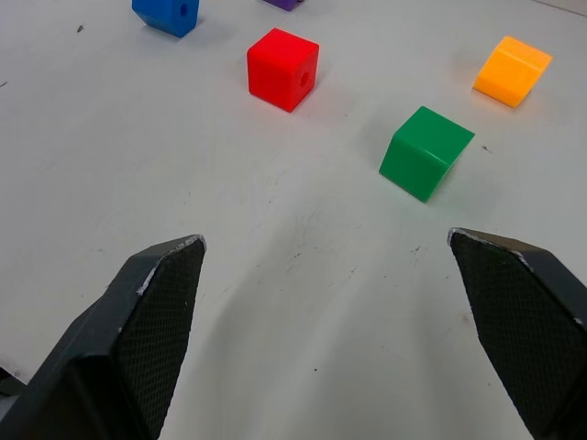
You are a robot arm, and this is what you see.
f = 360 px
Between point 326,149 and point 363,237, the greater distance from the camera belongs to point 326,149.
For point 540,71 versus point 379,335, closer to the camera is point 379,335.
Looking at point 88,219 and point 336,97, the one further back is point 336,97.
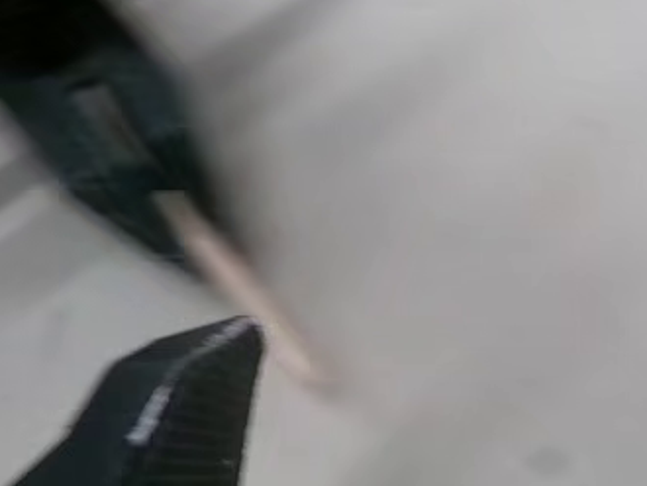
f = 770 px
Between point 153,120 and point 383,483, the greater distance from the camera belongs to point 153,120.
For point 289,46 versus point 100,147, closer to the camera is point 100,147.
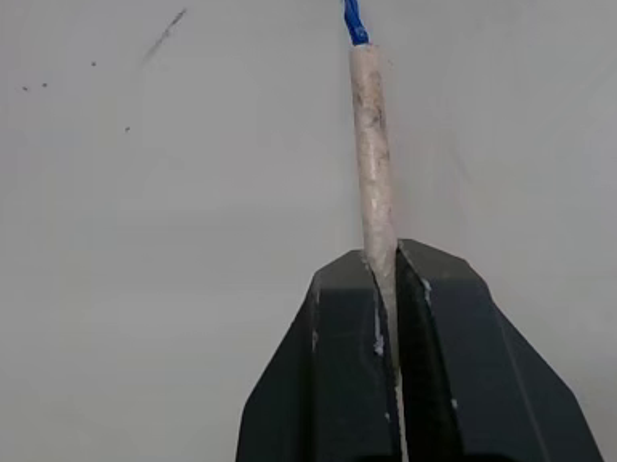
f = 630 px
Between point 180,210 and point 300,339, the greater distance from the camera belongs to point 180,210.
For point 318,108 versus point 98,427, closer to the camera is point 98,427.
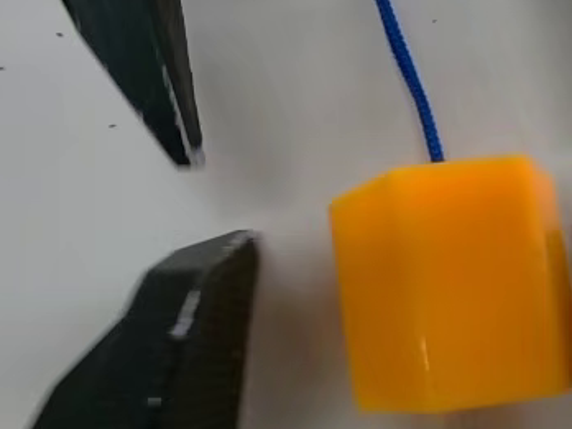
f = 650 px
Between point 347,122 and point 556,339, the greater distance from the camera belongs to point 347,122.
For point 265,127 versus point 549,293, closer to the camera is point 549,293.
